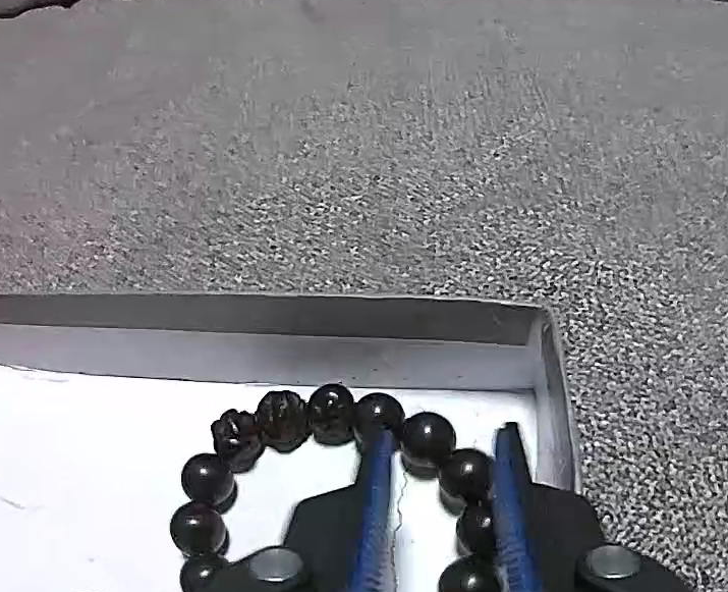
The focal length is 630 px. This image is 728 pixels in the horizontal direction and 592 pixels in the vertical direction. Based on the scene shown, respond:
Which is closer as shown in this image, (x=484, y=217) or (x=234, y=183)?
(x=484, y=217)

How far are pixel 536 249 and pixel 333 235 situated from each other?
0.261ft

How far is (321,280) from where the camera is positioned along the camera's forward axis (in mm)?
231

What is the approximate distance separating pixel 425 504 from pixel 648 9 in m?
0.416

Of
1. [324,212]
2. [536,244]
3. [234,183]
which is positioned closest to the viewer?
[536,244]

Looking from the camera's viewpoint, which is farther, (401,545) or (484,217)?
(484,217)

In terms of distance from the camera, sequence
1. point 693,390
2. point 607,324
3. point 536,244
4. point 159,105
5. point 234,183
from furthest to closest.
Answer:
point 159,105, point 234,183, point 536,244, point 607,324, point 693,390

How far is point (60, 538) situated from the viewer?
0.543 feet

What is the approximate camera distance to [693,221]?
0.746 feet

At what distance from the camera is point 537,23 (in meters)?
0.391

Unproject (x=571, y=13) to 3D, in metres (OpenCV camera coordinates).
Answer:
(0.146, -0.205, 0.403)

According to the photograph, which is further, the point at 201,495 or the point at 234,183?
the point at 234,183

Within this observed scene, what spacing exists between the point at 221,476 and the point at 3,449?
0.095 meters

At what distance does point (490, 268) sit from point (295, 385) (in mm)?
83

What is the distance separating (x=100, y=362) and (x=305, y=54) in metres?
0.269

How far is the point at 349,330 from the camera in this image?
17.4 centimetres

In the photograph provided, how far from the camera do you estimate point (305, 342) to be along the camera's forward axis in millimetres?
180

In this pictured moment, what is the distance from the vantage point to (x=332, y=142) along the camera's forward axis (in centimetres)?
30.5

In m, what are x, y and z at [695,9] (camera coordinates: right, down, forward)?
(0.253, -0.226, 0.403)

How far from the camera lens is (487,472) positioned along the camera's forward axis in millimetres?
150

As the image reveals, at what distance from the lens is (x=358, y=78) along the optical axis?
35.6cm

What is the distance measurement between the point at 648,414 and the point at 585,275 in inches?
2.44

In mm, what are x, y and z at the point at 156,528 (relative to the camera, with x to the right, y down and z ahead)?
(-61, 66, 165)
